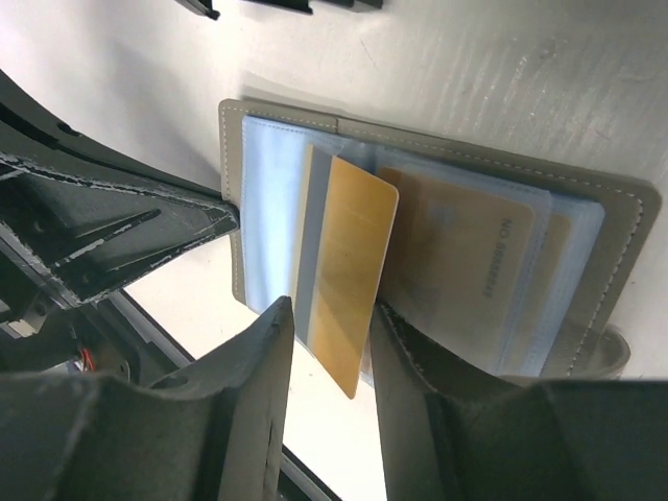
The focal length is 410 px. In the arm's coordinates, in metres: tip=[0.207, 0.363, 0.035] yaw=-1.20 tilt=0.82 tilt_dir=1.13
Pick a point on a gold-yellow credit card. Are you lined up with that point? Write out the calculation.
Gold-yellow credit card: at (350, 271)
Where the gripper would land if lowered straight down: (338, 297)
Gap right in the image: about 0.005 m
Gap up in the image: about 0.011 m
Image right, in the arm's axes = (cos(yaw), sin(yaw)) = (cos(-1.20), sin(-1.20)) = (0.362, -0.932)
Image up, in the arm's axes = (-sin(yaw), cos(yaw)) = (0.932, 0.362)
Move = gap right * image right + gap up * image up = 0.005 * (0.362, -0.932) + 0.011 * (0.932, 0.362) = (0.012, -0.001) m
New position = tip + move = (0.207, 0.363) + (0.012, -0.001) = (0.219, 0.362) m
Length of the move = sqrt(0.012^2 + (-0.001)^2) = 0.012 m
Lined up (within 0.02 m)? 0.012 < 0.02, so yes
